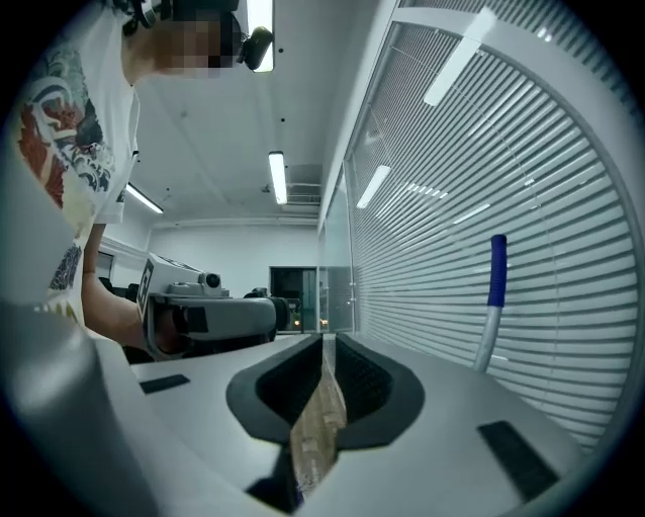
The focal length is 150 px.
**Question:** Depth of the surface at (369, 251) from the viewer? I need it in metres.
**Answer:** The surface at (369, 251) is at a depth of 0.955 metres.

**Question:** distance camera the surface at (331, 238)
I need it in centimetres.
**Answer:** The range from the camera to the surface at (331, 238) is 226.3 centimetres.

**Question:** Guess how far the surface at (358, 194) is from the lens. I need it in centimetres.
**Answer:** The distance between the lens and the surface at (358, 194) is 113.5 centimetres.

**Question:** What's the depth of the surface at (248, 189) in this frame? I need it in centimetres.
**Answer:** The distance between the lens and the surface at (248, 189) is 357.6 centimetres.

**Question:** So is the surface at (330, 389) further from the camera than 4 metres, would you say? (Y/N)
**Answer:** N

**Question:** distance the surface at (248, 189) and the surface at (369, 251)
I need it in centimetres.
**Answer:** The estimated distance from the surface at (369, 251) to the surface at (248, 189) is 387.8 centimetres.

